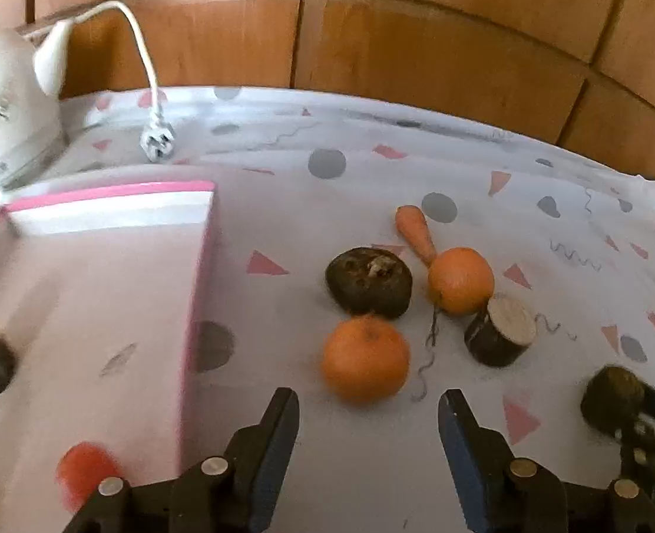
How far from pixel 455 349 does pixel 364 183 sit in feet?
0.528

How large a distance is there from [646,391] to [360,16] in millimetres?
447

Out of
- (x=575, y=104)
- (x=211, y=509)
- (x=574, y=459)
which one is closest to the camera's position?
(x=211, y=509)

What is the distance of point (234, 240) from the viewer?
22.6cm

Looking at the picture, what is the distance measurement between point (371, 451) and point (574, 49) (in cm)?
53.0

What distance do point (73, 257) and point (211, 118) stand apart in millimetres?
236

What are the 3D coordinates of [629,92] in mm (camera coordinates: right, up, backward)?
(453, 291, -366)

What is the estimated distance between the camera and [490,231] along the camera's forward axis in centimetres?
28.3

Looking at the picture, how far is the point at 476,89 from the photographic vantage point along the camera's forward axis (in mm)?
401

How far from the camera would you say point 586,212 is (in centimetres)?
33.1

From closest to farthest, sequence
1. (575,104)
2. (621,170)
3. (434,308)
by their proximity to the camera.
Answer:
1. (434,308)
2. (575,104)
3. (621,170)

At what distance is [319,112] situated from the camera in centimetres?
39.2

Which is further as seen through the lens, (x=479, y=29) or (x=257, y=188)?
(x=479, y=29)

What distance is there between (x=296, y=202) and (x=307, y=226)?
27 mm

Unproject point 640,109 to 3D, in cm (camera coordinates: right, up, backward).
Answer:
(49.1, 27.6, -38.1)

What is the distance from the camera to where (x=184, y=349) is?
128 mm

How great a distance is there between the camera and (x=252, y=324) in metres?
0.182

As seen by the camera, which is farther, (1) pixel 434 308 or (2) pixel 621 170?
(2) pixel 621 170

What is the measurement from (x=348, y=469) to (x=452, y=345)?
0.094 metres

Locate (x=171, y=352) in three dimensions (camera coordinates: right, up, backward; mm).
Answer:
(-76, -39, -159)

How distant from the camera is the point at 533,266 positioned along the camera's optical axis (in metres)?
0.257

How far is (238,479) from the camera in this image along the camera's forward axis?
0.071m

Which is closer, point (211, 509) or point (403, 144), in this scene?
point (211, 509)
